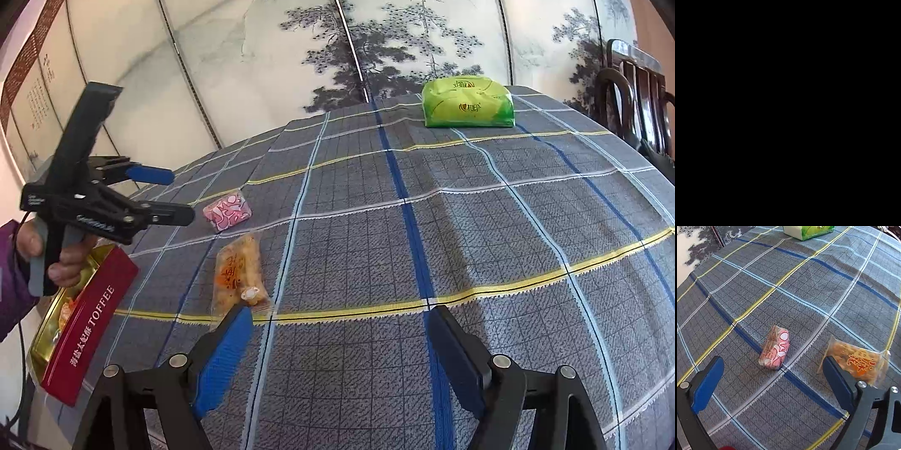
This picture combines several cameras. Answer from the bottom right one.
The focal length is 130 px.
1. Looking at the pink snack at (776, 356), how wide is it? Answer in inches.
1.2 inches.
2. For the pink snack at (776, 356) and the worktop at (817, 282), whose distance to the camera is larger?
The worktop.
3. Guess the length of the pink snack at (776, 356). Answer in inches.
2.0 inches.
